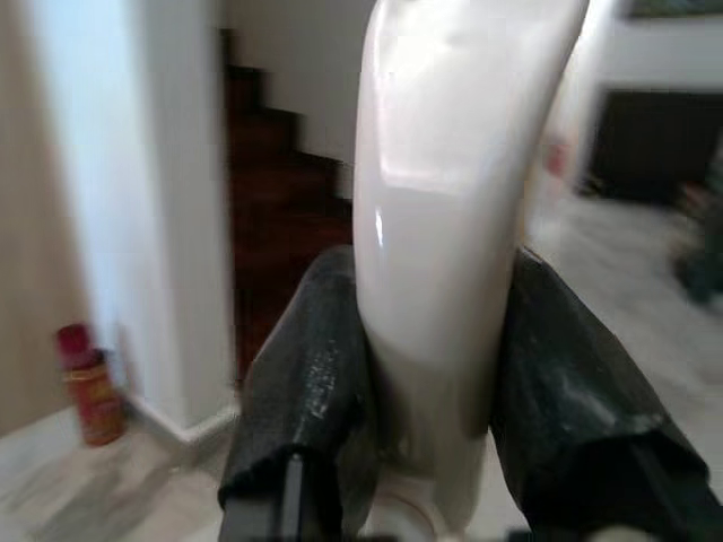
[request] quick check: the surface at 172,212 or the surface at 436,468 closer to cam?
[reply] The surface at 436,468
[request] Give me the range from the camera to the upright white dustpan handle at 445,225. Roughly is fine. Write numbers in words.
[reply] Six centimetres
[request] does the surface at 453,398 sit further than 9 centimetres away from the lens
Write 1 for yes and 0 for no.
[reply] 0
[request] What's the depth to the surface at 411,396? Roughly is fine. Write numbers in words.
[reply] Six centimetres
